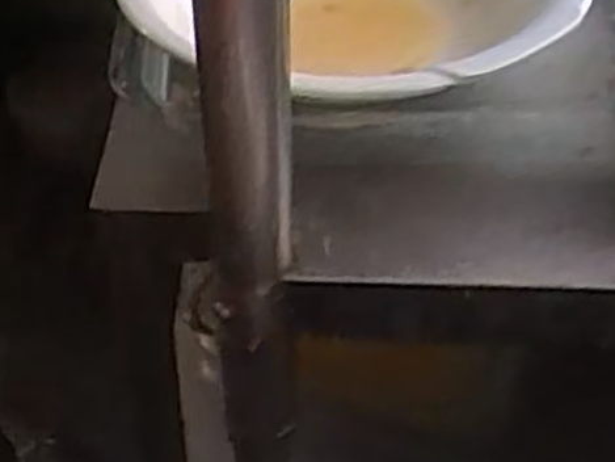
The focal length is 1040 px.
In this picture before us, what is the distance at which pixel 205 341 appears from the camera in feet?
3.979

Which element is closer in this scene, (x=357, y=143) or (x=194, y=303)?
(x=357, y=143)

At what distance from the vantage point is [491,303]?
1.984 ft

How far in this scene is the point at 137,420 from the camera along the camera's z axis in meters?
2.198

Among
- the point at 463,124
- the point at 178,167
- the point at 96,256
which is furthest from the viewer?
the point at 96,256

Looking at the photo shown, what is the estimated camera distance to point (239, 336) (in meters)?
0.631

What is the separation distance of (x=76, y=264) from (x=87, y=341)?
0.565 feet

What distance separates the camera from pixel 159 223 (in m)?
2.071

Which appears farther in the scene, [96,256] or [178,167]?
[96,256]

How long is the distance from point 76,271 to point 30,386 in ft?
0.889

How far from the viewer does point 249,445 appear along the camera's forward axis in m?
0.714

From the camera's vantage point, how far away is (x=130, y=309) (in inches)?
84.06

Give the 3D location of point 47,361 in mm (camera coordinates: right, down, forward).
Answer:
(-550, 277, 2160)

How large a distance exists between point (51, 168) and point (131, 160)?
1.394 meters

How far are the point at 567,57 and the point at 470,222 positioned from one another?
0.127m

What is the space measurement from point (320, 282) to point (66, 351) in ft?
5.406

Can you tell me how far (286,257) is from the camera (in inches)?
23.53

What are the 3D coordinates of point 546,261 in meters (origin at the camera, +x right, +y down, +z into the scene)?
(0.132, 0.018, 0.615)

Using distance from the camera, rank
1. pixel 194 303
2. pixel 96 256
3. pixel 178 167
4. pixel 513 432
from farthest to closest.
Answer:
pixel 96 256
pixel 194 303
pixel 513 432
pixel 178 167

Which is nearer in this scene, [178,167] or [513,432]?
[178,167]

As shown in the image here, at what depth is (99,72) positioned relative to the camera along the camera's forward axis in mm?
1915

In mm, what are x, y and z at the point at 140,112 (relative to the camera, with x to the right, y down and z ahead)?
(-110, -78, 684)

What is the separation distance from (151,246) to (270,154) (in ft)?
5.089
